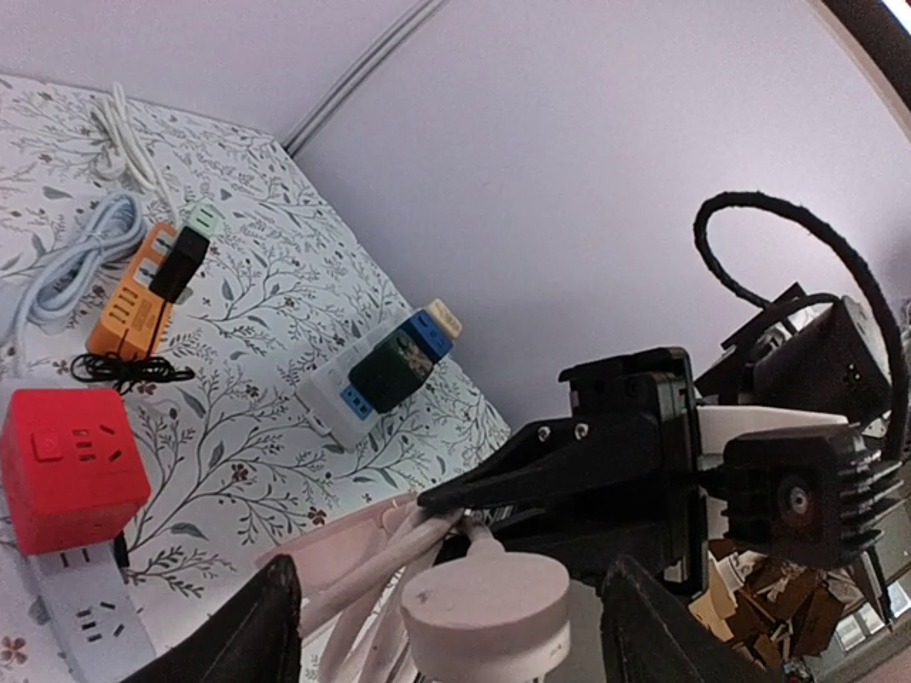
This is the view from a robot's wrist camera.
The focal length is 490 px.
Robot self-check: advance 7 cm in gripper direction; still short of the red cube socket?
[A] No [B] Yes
A
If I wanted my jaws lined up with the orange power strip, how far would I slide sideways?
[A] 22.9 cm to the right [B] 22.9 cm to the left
B
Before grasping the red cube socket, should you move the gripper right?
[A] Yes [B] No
B
